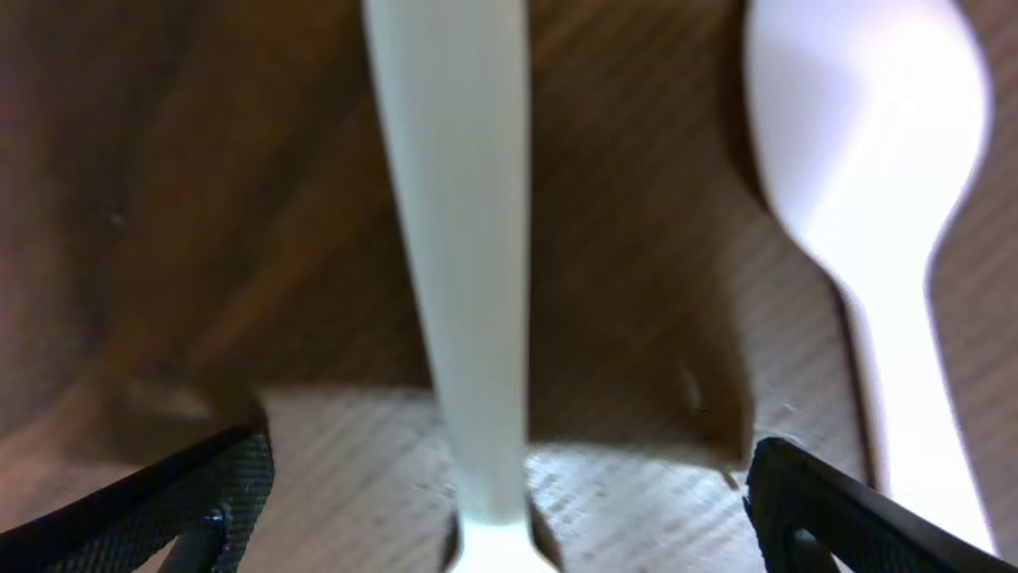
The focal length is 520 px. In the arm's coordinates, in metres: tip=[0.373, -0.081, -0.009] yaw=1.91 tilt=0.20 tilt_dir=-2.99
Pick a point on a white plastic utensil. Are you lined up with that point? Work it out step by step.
White plastic utensil: pixel (867, 85)
Going straight down, the gripper lands at: (502, 465)
Gap right in the picture ≈ 0.055 m
Gap up in the picture ≈ 0.068 m
Picture right, in the arm's axes = (cos(yaw), sin(yaw)) = (cos(1.91), sin(1.91)) = (-0.333, 0.943)
Picture up, in the arm's axes = (-sin(yaw), cos(yaw)) = (-0.943, -0.333)
Move = gap right × picture right + gap up × picture up = 0.055 × (-0.333, 0.943) + 0.068 × (-0.943, -0.333) = (-0.082, 0.029) m
New position = tip + move = (0.373, -0.081) + (-0.082, 0.029) = (0.291, -0.052) m
Length of the move = √((-0.082)² + 0.029²) = 0.087 m
Lined up (within 0.02 m)? 0.087 ≥ 0.02, so no
